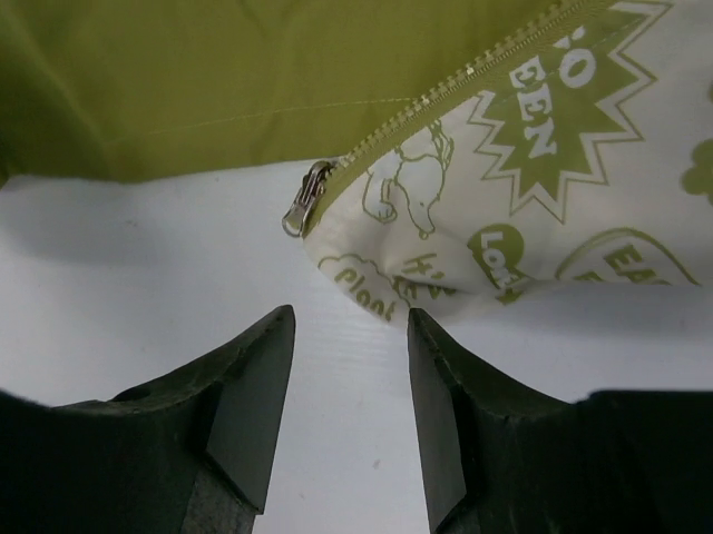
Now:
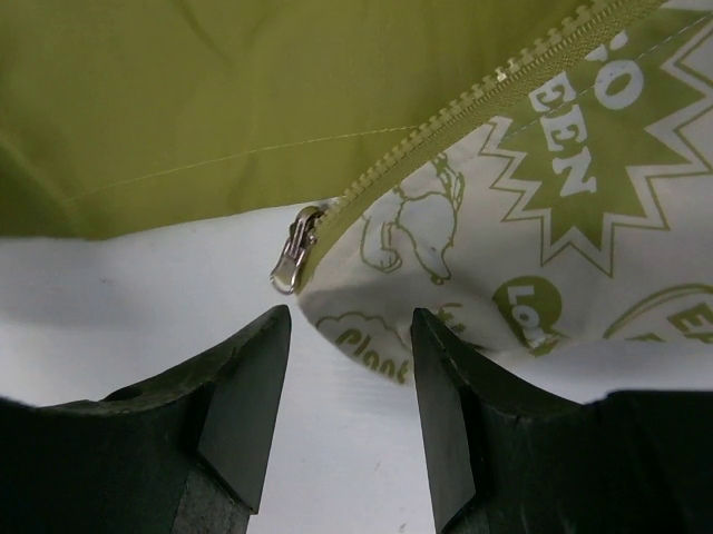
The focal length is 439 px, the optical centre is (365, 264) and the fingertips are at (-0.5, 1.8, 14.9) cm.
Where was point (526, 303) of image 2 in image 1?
[495, 246]
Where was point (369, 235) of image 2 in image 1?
[371, 188]
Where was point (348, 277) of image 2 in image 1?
[350, 224]
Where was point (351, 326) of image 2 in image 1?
[349, 266]
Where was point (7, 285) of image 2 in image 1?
[39, 223]
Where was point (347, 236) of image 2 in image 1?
[351, 188]
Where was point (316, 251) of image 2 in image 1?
[324, 201]
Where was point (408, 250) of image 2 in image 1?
[402, 205]
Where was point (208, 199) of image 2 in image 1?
[235, 151]
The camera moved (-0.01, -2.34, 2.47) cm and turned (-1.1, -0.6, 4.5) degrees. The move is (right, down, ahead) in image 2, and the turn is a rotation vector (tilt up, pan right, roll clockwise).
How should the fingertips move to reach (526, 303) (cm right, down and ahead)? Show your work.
Same point in image 1: (495, 246)
Lens distortion: small
With the camera's turn undone = (495, 246) rotated by (1.1, 0.6, -4.5) degrees = (498, 227)
Shift in y = 227 - 303 = -76 px
Pixels from centre = 227 - 264 = -37 px
Depth = (focal length * move down - pixels from centre * move ahead) / shift = (439 * (-2.34) - (-37) * 2.47) / (-76) = (-1027.26 - (-91.39)) / (-76) = -935.87 / (-76) = 12.3 cm
Right of the camera = (x - centre x) * depth / focal length = (526 - 365) * 12.3 / 439 = 4.5 cm
Down from the camera = (y - centre y) * depth / focal length = (303 - 264) * 12.3 / 439 = 1.1 cm
Offset = (right, down, depth) - fingertips = (4.5, 1.1, 12.3) - (-0.5, 1.8, 14.9) = (5.0, -0.7, -2.6) cm
Between the fingers? no
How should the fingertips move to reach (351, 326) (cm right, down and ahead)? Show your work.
Same point in image 1: (349, 266)
Lens distortion: small
With the camera's turn undone = (349, 266) rotated by (1.1, 0.6, -4.5) degrees = (353, 259)
Shift in y = 259 - 326 = -67 px
Pixels from centre = 259 - 264 = -5 px
Depth = (focal length * move down - pixels from centre * move ahead) / shift = (439 * (-2.34) - (-5) * 2.47) / (-67) = (-1027.26 - (-12.35)) / (-67) = -1014.91 / (-67) = 15.1 cm
Right of the camera = (x - centre x) * depth / focal length = (351 - 365) * 15.1 / 439 = -0.5 cm
Down from the camera = (y - centre y) * depth / focal length = (326 - 264) * 15.1 / 439 = 2.1 cm
Offset = (right, down, depth) - fingertips = (-0.5, 2.1, 15.1) - (-0.5, 1.8, 14.9) = (0.0, 0.3, 0.2) cm
Between the fingers? yes
